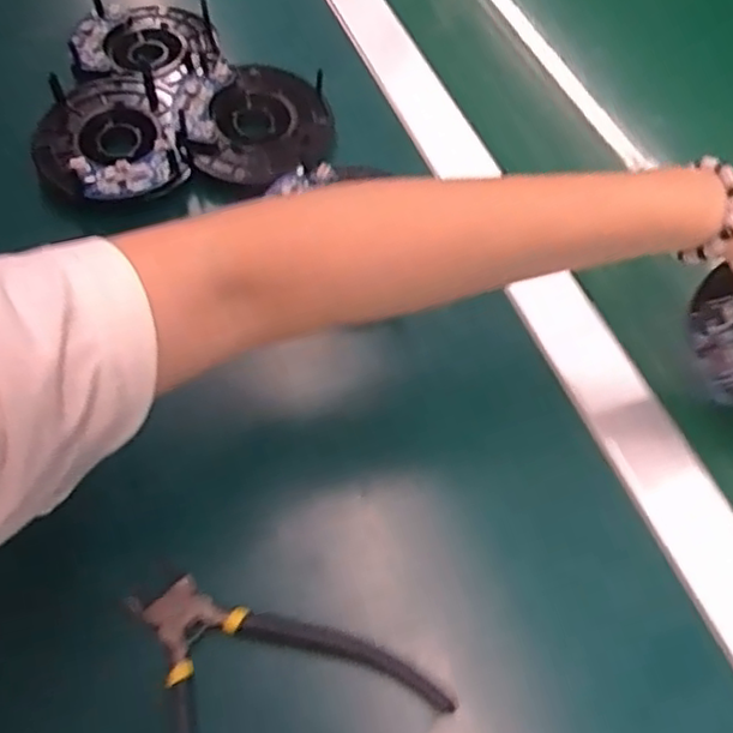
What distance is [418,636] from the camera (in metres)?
0.36

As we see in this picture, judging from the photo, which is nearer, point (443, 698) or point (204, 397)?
point (443, 698)

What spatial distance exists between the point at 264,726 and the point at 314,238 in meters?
0.21

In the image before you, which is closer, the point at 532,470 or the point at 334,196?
the point at 334,196

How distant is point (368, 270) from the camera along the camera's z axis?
0.30 m

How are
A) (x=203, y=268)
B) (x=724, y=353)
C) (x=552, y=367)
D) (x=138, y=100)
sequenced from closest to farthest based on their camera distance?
(x=203, y=268), (x=724, y=353), (x=552, y=367), (x=138, y=100)

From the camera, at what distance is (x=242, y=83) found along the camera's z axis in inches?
19.86

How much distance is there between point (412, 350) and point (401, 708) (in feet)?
0.62

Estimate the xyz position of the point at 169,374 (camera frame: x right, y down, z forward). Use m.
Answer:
(-0.079, 0.003, 0.309)

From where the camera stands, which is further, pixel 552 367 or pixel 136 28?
pixel 136 28

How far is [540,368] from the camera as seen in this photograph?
43.0 centimetres

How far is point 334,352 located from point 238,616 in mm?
159

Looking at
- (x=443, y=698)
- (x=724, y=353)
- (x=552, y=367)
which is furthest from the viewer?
(x=552, y=367)

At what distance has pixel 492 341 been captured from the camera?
17.17 inches

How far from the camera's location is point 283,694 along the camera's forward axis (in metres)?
0.35

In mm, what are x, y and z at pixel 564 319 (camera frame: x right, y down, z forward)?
(114, -27, 432)

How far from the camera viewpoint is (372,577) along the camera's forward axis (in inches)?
14.76

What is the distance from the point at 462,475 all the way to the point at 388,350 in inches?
3.31

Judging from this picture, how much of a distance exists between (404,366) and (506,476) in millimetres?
86

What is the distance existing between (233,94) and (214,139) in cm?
4.5

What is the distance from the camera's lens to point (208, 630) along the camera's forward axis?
1.160 feet

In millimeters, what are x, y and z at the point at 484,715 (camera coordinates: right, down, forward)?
(52, 152, 340)

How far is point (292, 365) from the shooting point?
0.45 meters
